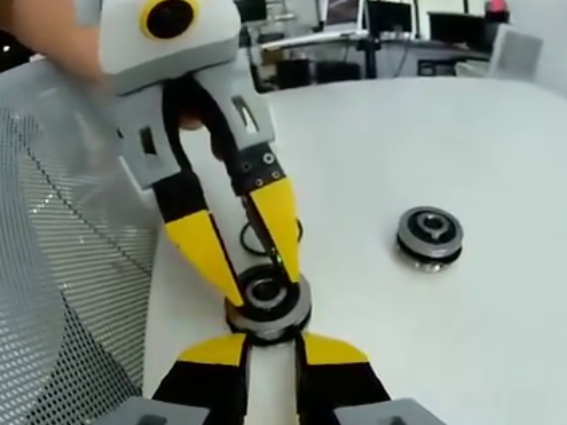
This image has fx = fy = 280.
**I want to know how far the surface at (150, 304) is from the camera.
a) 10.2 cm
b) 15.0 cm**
b

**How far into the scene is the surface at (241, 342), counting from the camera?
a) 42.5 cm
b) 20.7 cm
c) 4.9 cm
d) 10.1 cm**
d

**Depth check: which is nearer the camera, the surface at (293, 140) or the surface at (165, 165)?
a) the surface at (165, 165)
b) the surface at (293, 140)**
a

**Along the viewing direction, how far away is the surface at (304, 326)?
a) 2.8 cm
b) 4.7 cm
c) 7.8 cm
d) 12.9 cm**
d

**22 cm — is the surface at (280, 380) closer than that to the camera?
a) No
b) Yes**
b

